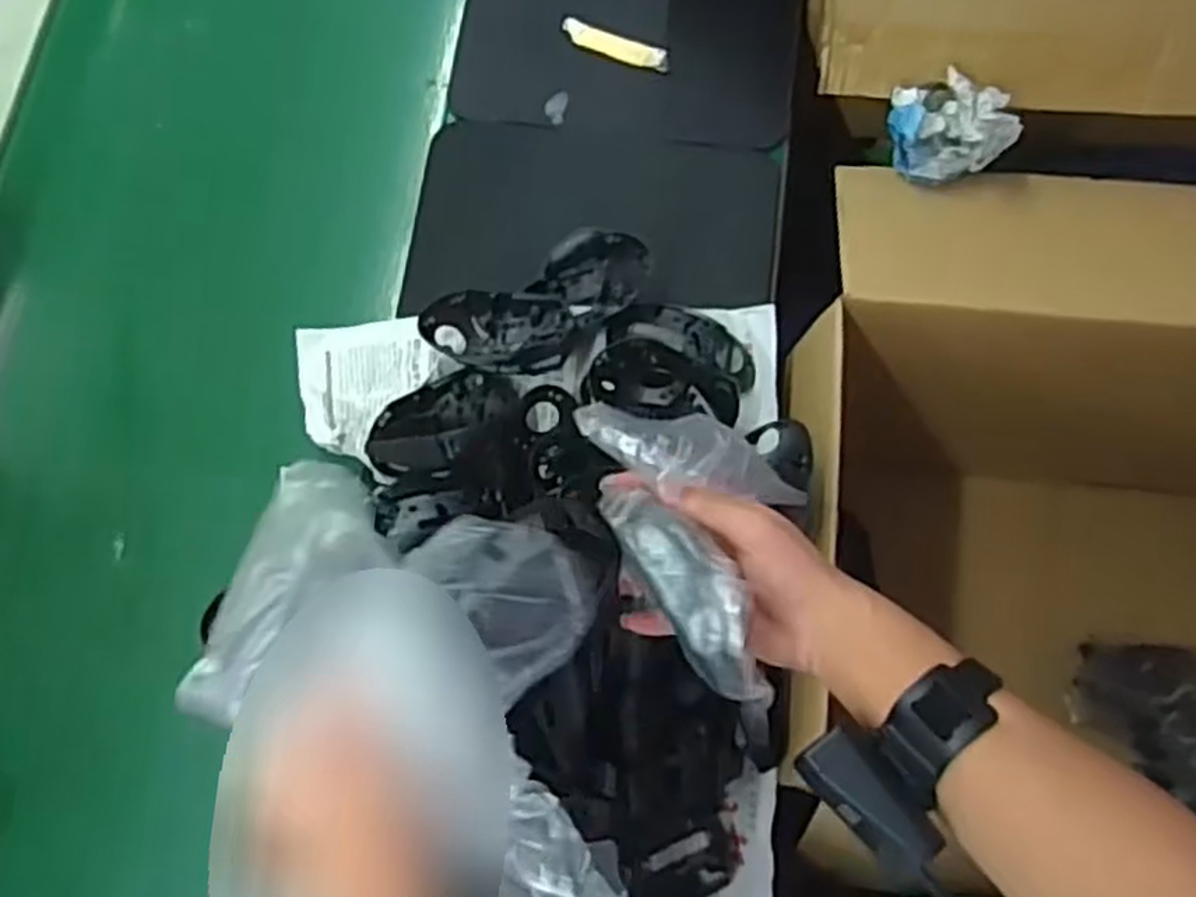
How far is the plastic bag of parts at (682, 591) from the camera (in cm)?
47.1
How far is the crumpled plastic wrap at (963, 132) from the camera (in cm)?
76.6
